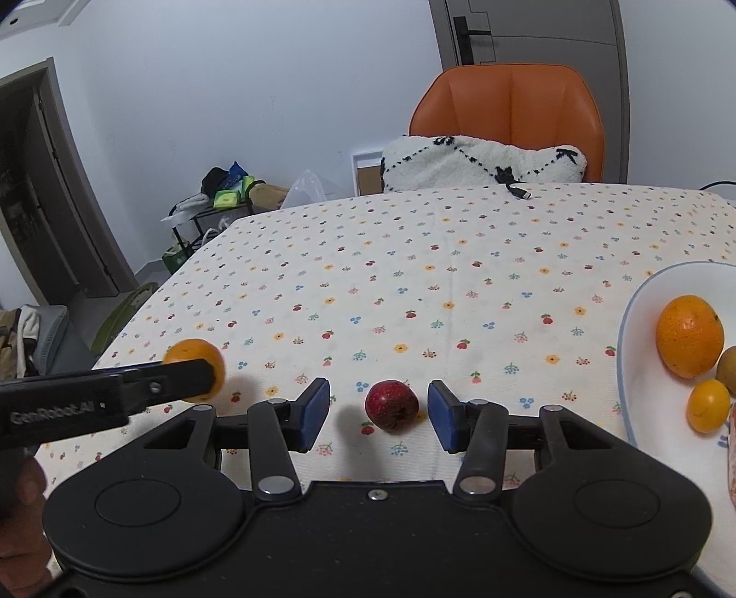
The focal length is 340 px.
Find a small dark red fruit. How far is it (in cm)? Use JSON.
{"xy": [392, 405], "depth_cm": 15.1}
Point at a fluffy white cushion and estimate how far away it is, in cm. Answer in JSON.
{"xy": [483, 161], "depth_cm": 66.7}
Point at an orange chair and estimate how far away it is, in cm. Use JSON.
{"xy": [506, 120], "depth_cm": 71.0}
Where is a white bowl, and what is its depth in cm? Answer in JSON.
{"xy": [635, 331], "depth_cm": 12.9}
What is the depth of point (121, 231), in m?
2.076
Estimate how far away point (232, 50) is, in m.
1.278
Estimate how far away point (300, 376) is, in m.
0.200
